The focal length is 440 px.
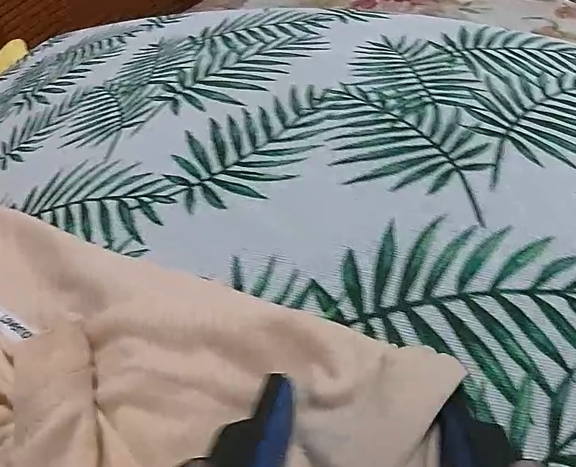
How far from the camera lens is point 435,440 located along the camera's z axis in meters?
0.098

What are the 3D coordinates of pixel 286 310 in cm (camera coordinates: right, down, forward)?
(-0.1, 2.4, 13.5)

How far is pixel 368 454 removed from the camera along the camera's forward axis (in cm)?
9.9

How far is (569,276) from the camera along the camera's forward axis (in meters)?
0.128

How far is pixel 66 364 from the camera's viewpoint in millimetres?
129

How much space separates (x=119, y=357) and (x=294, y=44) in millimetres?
228

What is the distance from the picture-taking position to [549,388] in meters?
0.105

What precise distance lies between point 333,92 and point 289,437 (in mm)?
179

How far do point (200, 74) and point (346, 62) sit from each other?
95 mm

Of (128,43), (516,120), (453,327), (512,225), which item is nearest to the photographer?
(453,327)

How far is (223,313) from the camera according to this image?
5.43 inches

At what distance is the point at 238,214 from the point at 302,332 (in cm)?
6.7

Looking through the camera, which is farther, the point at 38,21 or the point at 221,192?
the point at 38,21

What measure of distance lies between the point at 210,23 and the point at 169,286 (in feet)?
0.920

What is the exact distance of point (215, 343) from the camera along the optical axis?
133 mm

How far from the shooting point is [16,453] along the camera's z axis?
105 mm

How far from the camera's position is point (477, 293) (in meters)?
0.132

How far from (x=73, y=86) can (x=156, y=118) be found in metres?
0.140

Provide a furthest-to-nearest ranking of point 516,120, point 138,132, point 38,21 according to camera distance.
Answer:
point 38,21, point 138,132, point 516,120

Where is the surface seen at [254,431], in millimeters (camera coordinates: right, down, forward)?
(-9, 44, 92)

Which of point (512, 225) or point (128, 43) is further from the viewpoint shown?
point (128, 43)

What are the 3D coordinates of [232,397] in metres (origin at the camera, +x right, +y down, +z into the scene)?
(-0.017, 0.046, 0.122)

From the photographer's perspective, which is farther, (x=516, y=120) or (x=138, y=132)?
(x=138, y=132)
